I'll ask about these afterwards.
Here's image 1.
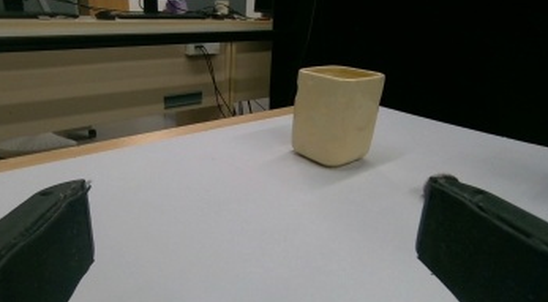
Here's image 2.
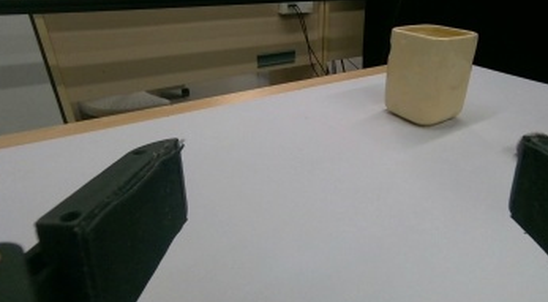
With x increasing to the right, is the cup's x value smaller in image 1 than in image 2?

yes

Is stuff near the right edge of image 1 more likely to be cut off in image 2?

yes

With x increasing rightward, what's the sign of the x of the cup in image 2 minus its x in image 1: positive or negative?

positive

